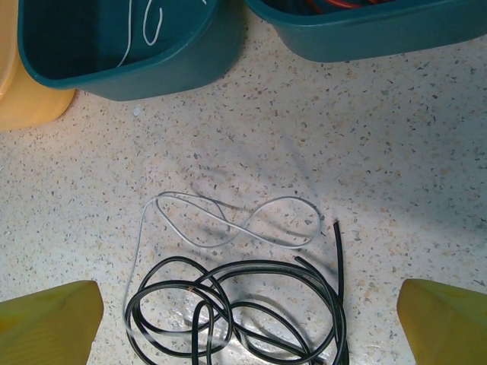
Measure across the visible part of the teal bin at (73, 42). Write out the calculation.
Physical size ≈ 15.4 cm
Opposite edges: (20, 50), (239, 50)
Size in pixels = 239 - 20 = 219 px
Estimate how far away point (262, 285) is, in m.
0.201
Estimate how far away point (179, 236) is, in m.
0.227
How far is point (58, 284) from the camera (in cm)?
26.5
